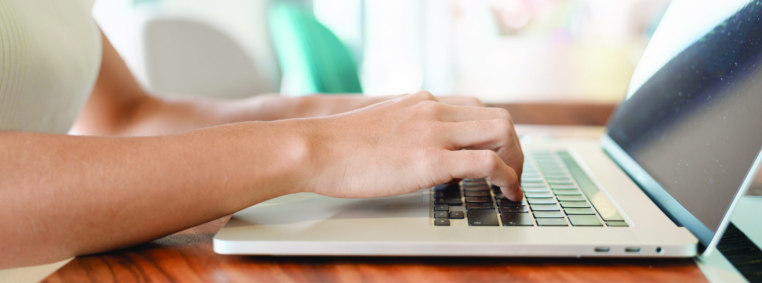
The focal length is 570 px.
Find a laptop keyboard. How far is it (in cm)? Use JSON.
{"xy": [539, 203], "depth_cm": 33.7}
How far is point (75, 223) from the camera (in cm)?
27.8
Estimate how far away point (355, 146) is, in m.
0.330
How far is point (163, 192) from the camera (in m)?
0.288
